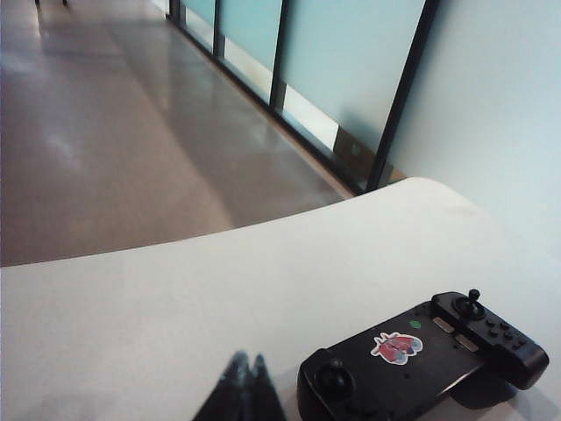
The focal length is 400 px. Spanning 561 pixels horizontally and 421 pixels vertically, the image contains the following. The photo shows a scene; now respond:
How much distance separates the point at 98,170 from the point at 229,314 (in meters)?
1.805

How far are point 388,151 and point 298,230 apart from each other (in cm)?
150.7

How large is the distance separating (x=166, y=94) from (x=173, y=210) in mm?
1416

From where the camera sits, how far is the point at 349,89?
2108 mm

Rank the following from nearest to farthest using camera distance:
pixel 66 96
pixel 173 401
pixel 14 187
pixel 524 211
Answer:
pixel 173 401
pixel 524 211
pixel 14 187
pixel 66 96

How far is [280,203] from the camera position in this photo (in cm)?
195.9

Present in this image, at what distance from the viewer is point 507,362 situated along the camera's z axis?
1.116ft

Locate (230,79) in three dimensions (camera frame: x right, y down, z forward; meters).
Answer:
(-0.478, -1.114, 3.355)

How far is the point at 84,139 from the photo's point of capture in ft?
7.055

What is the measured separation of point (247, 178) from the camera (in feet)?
6.883

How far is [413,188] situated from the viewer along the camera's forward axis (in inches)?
25.80

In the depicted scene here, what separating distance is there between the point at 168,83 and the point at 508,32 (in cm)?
239.0

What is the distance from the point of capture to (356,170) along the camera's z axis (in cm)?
220.7

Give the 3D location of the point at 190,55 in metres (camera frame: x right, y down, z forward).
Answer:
(-0.892, -1.434, 3.671)

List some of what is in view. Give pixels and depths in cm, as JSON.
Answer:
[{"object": "remote control", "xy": [421, 360], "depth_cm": 34.0}]

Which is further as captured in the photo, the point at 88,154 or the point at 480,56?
the point at 88,154

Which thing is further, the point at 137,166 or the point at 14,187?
the point at 137,166

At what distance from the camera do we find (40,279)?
383 mm
